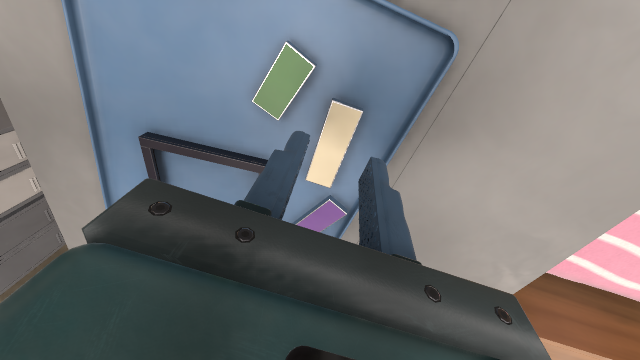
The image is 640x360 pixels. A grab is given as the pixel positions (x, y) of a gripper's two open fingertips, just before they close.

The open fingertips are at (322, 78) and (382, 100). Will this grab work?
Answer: No

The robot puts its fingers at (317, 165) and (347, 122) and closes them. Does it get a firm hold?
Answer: No

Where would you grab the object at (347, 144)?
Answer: [[305, 136], [358, 153]]

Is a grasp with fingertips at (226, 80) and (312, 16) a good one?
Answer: No

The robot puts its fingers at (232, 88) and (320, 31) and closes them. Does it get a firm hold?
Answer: No

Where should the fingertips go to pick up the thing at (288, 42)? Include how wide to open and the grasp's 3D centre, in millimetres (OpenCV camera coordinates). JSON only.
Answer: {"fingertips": [[256, 60], [309, 102]], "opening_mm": 48, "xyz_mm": [-27, -74, 183]}

